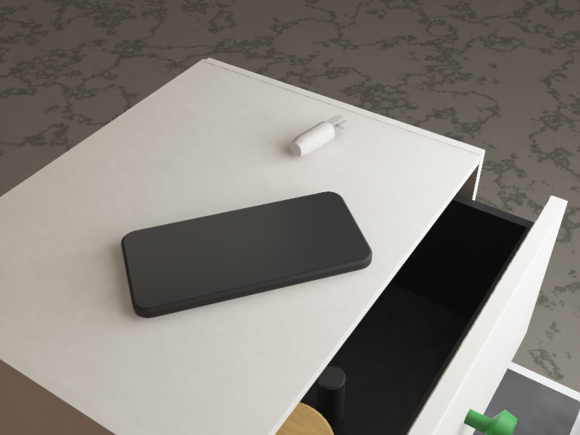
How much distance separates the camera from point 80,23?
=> 2.046 m.
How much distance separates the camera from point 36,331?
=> 0.409 m.
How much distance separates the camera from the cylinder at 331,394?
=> 0.505 m.
